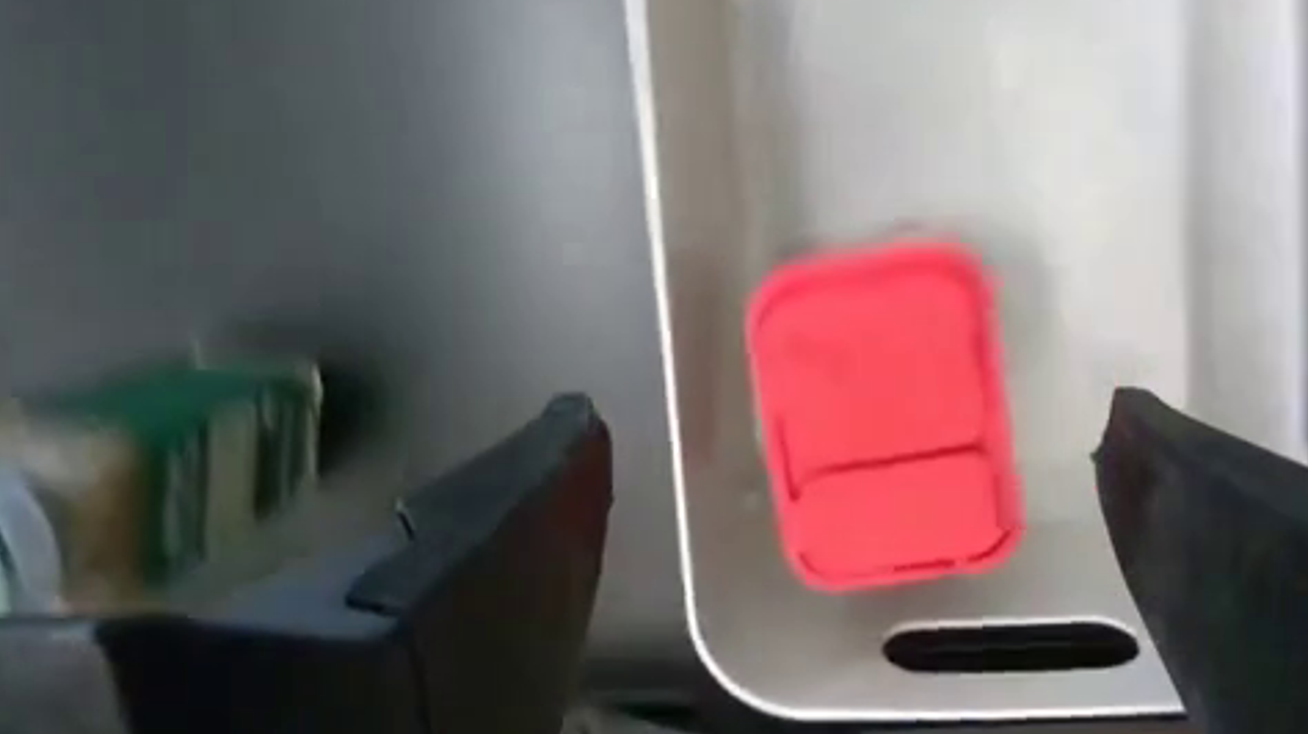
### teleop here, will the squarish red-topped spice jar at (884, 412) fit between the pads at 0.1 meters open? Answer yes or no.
yes

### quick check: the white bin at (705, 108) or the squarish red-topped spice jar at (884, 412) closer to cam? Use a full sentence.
Out of the white bin at (705, 108) and the squarish red-topped spice jar at (884, 412), closest to the camera is the squarish red-topped spice jar.

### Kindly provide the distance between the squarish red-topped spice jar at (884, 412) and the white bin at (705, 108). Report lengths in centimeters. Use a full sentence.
The white bin at (705, 108) lies at a distance from the squarish red-topped spice jar at (884, 412) of about 10.8 centimeters.

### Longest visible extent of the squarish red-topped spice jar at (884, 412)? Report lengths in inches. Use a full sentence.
The estimated length of the squarish red-topped spice jar at (884, 412) is 2.6 inches.

